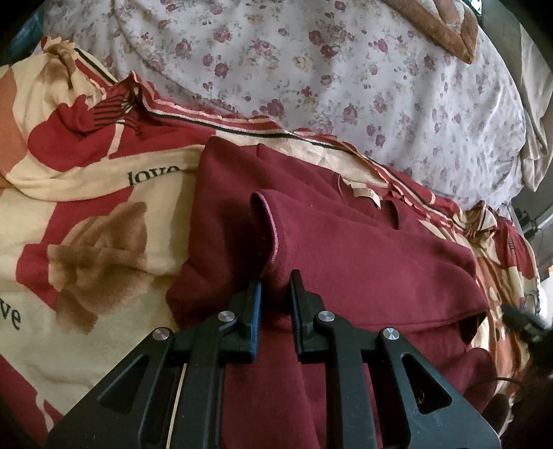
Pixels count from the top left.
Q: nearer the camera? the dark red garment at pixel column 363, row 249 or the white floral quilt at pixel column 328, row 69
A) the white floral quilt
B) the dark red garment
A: B)
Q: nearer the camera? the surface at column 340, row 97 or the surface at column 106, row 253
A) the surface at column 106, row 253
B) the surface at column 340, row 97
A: A)
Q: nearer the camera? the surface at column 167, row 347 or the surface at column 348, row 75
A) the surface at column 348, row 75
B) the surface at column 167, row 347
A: B)
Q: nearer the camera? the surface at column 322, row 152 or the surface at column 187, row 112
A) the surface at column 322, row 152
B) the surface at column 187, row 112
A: B)
